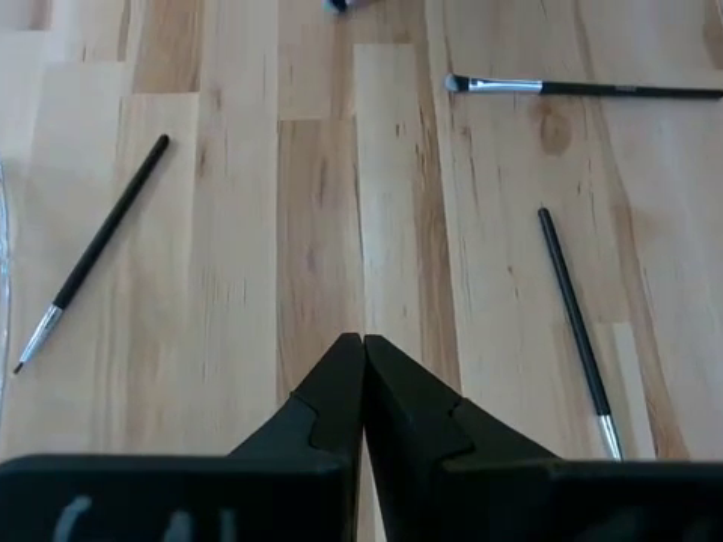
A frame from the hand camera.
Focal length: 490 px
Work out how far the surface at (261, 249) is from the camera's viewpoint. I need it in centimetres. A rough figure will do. 25cm
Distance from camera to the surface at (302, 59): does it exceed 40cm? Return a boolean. false
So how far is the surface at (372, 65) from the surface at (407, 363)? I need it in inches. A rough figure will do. 9in
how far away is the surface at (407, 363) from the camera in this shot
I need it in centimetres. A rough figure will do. 9cm
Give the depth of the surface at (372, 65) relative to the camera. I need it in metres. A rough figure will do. 0.28m
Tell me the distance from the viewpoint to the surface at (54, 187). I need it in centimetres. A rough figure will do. 25cm
